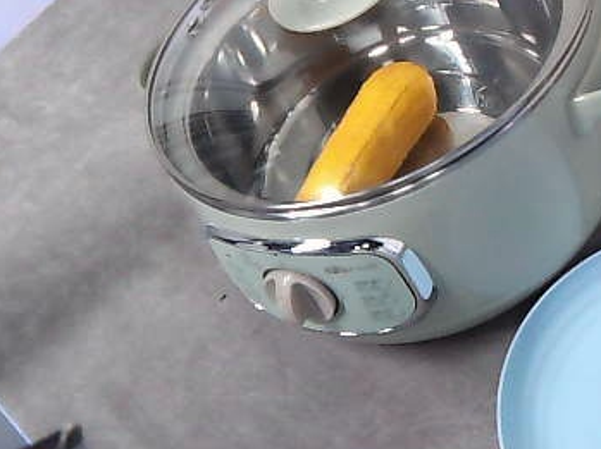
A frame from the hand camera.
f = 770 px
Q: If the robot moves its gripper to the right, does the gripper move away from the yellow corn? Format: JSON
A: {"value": false}
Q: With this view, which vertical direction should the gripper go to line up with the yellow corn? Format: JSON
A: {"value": "up"}
